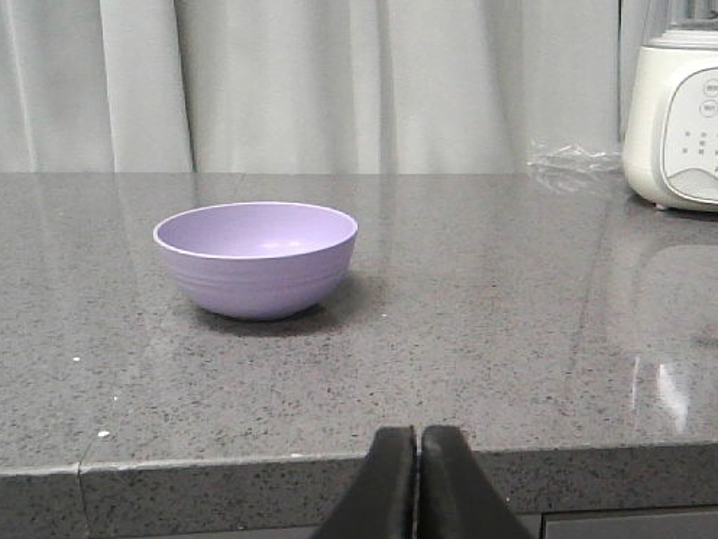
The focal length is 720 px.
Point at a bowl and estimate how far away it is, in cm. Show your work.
Position in the image: (255, 261)
Endpoints: (164, 260), (349, 260)
Apparent size = 349 − 164 = 185 px
Actual size ≈ 11.5 cm
Distance = focal length × actual size / apparent size = 720 × 11.5 / 185 = 44.8 cm
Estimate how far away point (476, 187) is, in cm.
87.6
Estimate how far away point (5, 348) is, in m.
0.443
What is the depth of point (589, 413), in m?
0.386
